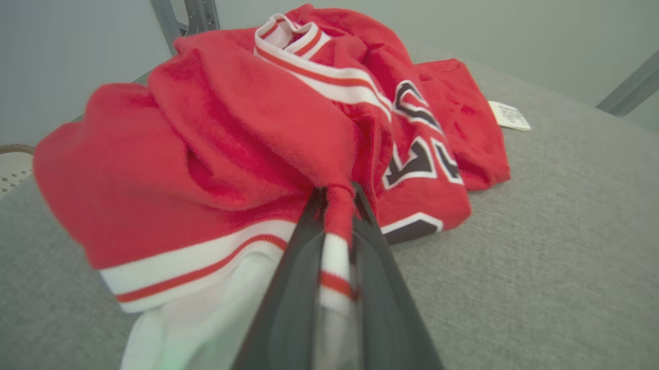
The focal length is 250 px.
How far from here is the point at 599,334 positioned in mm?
113

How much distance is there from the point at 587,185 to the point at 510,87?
0.115 m

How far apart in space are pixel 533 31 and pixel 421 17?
20.2cm

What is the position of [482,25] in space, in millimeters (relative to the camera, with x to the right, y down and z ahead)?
(289, -289, 459)

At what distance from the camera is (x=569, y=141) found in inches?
7.72

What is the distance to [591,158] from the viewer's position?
0.188 metres

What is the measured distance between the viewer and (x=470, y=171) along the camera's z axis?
15.5cm

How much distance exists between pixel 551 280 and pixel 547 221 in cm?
3.8

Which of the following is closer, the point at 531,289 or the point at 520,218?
the point at 531,289

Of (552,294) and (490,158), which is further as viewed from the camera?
(490,158)

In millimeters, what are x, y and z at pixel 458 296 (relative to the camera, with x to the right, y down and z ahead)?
(61, 55, 117)

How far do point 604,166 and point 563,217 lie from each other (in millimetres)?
83

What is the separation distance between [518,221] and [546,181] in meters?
0.048

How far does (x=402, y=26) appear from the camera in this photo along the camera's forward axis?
507mm

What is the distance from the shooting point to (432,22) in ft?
1.582

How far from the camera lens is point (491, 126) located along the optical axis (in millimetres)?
176

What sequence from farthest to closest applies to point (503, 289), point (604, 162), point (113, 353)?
point (604, 162) → point (503, 289) → point (113, 353)

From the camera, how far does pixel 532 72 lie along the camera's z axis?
19.48 inches

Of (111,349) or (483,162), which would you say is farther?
(483,162)

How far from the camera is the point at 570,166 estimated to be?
0.178 m

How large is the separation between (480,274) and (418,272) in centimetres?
3.2

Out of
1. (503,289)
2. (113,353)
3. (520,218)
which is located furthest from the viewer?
(520,218)

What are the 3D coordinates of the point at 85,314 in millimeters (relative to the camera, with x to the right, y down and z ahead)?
(-100, 56, 98)
